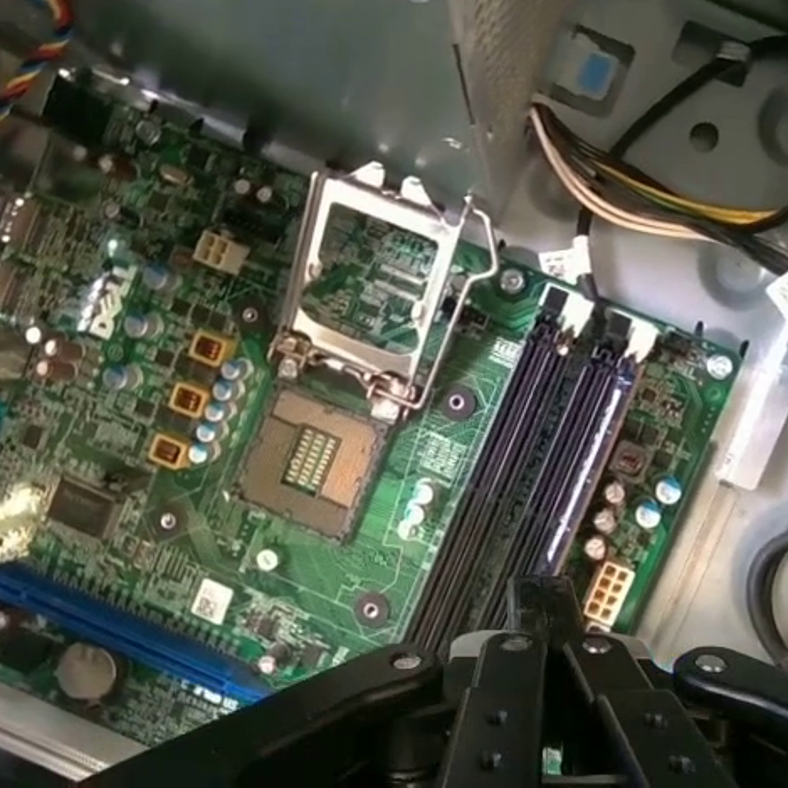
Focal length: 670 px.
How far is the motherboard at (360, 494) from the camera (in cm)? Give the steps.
Real size ≈ 22.5 cm
Opposite edges: (24, 361), (641, 605)
Size in pixels = √((641 − 24)² + (605 − 361)²) = 663 px
Depth = focal length × real size / size in pixels = 670 × 22.5 / 663 = 22.7 cm
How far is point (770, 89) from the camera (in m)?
0.22
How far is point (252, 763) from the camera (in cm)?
8.0
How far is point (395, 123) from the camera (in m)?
0.15
